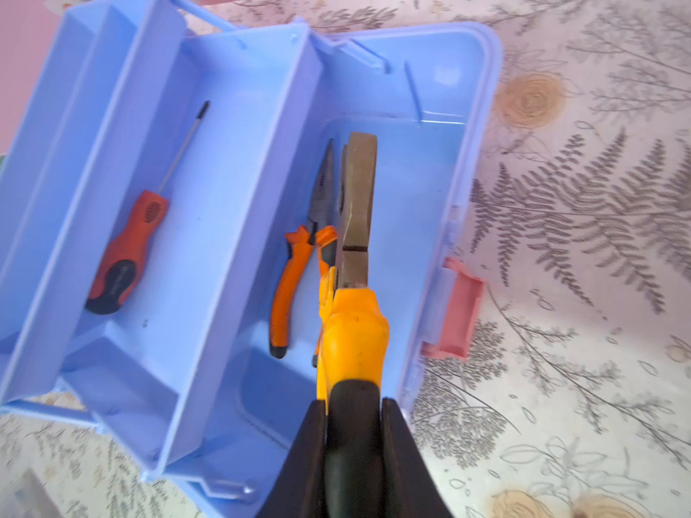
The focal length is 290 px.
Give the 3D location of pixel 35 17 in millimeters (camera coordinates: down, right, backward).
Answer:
(-353, -482, -460)

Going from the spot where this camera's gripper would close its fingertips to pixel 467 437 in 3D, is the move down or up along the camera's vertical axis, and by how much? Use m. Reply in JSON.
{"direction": "down", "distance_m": 0.052}

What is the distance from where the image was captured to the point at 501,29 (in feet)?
0.688

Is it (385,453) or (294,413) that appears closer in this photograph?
(385,453)

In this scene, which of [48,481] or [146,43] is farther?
[48,481]

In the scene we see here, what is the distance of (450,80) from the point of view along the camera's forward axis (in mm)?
181

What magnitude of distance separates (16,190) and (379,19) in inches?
12.43

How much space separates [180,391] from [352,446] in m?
0.147

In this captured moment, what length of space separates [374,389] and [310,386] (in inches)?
6.01

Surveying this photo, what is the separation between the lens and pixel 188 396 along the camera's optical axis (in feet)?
0.486

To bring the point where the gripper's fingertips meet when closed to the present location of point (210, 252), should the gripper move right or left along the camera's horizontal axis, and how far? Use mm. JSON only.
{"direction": "left", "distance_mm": 87}

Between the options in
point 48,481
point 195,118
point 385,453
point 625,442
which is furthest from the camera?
point 48,481

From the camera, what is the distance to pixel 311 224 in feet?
0.738

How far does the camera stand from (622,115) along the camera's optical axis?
16.9 cm

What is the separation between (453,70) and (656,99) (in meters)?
0.119

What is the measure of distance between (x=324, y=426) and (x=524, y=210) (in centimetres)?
17.5

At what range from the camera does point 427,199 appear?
21.0 centimetres

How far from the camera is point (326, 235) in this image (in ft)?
0.691

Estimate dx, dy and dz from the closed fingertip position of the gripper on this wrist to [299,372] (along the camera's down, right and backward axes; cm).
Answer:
(3.4, -3.8, -13.2)

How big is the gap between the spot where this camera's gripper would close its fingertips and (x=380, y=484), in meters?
0.033

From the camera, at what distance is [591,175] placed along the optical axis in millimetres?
171

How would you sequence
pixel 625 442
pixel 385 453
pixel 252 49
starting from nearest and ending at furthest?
pixel 385 453 < pixel 625 442 < pixel 252 49

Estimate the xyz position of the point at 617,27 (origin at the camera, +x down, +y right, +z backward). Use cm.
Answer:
(-13.9, 17.5, -17.8)

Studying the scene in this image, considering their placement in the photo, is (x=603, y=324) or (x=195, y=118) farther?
(x=195, y=118)

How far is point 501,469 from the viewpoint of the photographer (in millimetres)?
165

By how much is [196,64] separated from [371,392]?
9.26 inches

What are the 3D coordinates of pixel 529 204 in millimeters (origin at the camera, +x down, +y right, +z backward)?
(-33, 118, -182)
